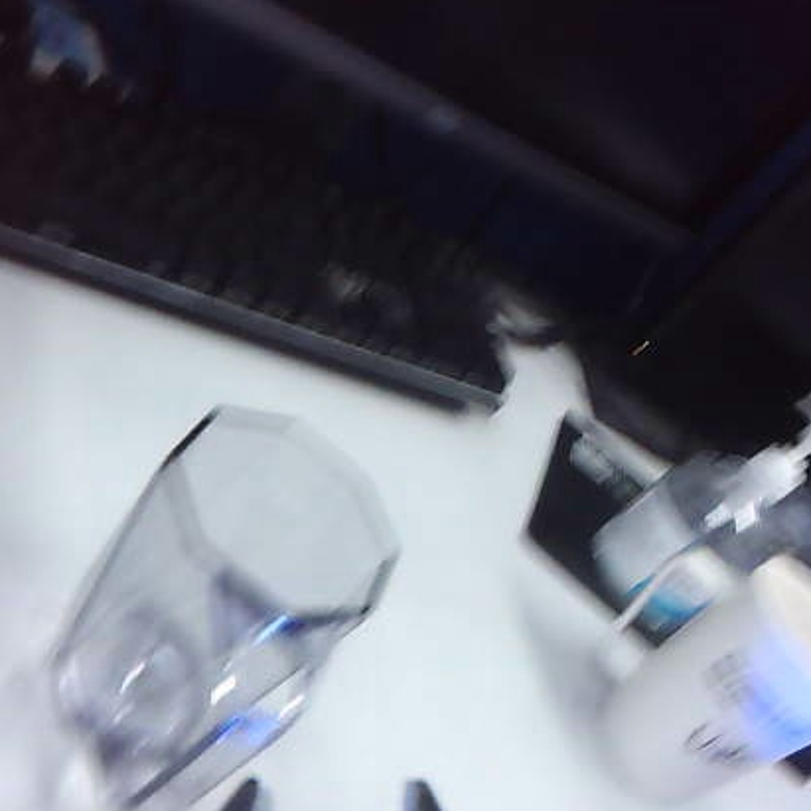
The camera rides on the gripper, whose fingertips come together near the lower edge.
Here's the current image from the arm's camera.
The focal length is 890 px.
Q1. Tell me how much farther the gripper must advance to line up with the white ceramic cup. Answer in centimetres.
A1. 25.0 cm

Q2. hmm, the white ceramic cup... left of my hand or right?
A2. Right

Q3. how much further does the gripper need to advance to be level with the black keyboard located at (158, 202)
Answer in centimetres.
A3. 41.2 cm

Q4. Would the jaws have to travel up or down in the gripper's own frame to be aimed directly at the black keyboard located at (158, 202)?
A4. Down

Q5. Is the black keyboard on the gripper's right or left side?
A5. Left

